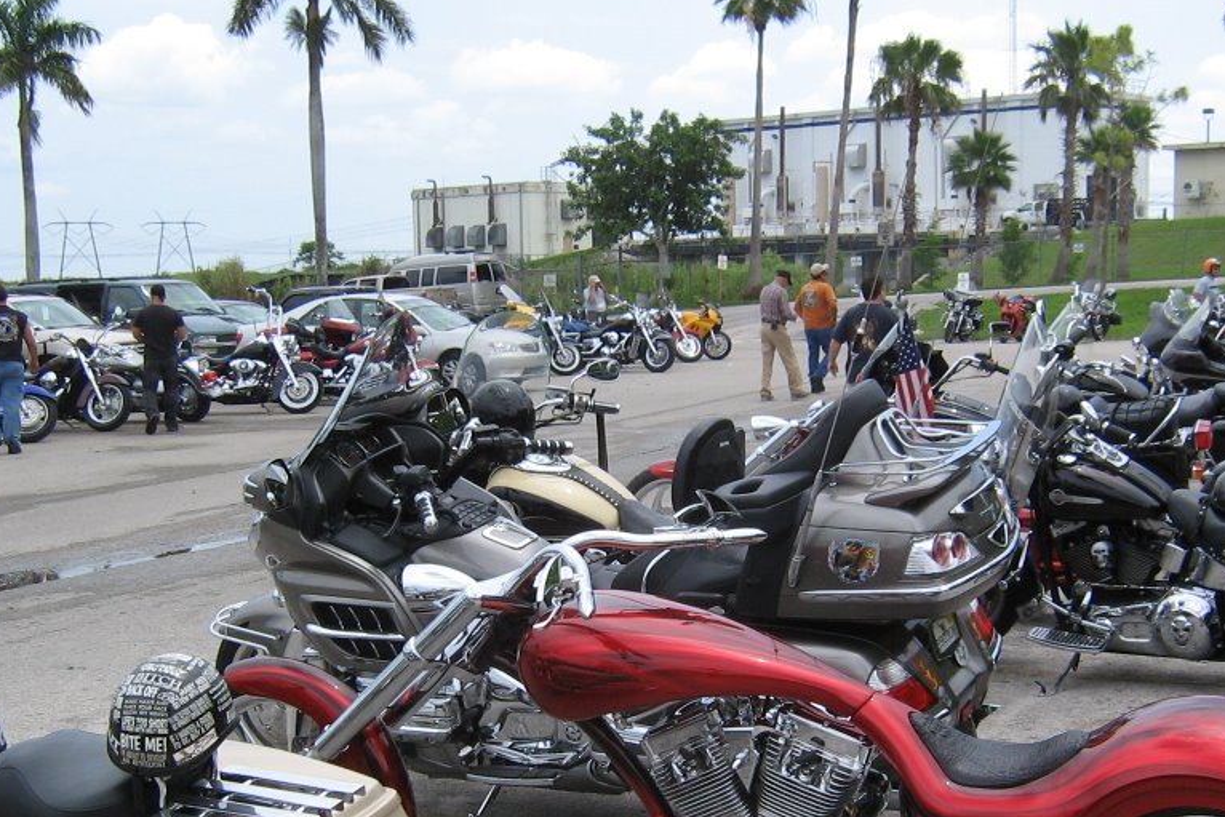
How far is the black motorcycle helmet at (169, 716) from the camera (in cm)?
287.2
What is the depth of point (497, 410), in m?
6.512
